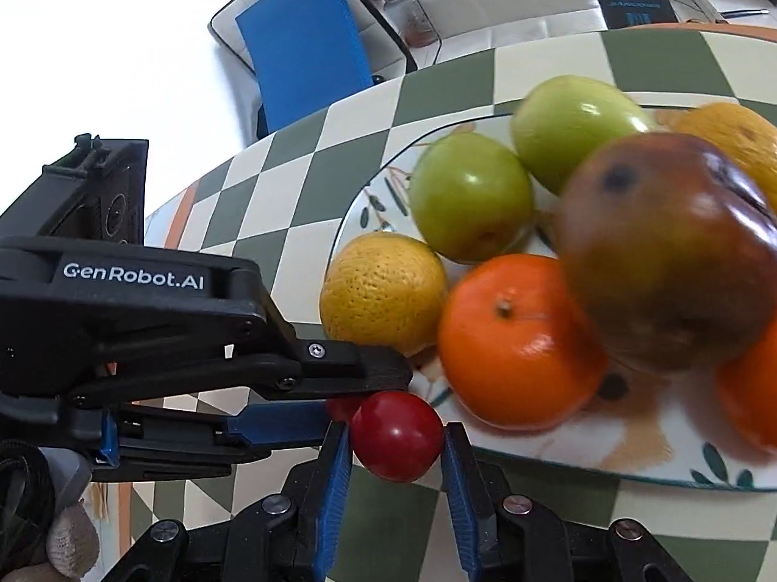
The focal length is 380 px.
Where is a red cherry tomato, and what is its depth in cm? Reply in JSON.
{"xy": [396, 432], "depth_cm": 11.1}
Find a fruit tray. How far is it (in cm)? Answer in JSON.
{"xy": [663, 429], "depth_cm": 10.9}
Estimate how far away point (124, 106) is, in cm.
57.0
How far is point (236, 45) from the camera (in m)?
0.744
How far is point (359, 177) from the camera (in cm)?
25.1
